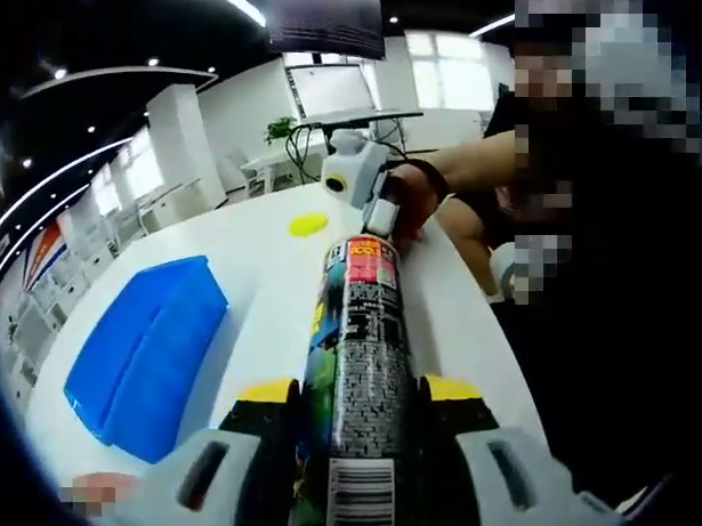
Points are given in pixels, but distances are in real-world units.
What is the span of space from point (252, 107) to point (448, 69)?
3.651 meters

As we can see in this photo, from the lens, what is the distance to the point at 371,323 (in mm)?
127

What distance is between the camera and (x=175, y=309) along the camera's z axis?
0.176m

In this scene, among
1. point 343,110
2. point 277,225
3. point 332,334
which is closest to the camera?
point 332,334

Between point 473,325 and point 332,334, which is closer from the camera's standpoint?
point 332,334

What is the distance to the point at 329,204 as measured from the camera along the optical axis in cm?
48.7

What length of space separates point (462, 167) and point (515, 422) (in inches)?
11.91

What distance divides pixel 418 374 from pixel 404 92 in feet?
14.479

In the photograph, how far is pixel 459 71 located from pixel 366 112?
4.088 m

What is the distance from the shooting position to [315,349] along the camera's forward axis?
0.403 feet

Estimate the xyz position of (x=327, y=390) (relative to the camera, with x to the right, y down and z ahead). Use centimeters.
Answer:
(-1.1, 5.6, 9.5)

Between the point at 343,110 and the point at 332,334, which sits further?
the point at 343,110

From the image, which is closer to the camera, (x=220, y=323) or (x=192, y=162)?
(x=220, y=323)

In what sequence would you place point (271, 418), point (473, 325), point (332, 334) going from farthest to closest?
point (473, 325) → point (332, 334) → point (271, 418)

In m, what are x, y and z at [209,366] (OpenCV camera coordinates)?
(-0.144, 0.104, 0.196)

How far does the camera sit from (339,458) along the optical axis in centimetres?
6.6

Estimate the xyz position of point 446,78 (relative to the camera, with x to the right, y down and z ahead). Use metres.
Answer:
(1.648, -3.257, 3.039)

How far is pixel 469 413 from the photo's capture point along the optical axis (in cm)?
6.7

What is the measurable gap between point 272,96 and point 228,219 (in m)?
4.347

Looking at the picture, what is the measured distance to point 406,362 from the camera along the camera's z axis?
0.113m

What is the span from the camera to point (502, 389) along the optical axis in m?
0.132

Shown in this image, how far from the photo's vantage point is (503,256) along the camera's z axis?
43.7cm

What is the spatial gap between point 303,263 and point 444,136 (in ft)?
14.384
